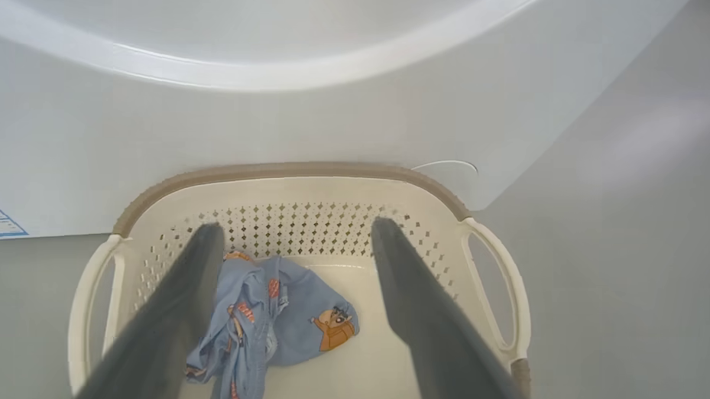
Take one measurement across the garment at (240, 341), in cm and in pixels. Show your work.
Actual size ≈ 16.0 cm
Opposite edges: (196, 383), (315, 273)
Size in the image = sqrt((315 - 196)^2 + (383 - 273)^2) = 162 px
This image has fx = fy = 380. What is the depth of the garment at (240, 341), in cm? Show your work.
Distance = focal length * actual size / size in the image = 380 * 16.0 / 162 = 37.5 cm
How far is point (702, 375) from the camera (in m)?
0.42
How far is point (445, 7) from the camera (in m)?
0.24
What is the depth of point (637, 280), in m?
0.48
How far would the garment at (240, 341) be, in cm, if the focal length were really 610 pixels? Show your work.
Distance = focal length * actual size / size in the image = 610 * 16.0 / 162 = 60.2 cm
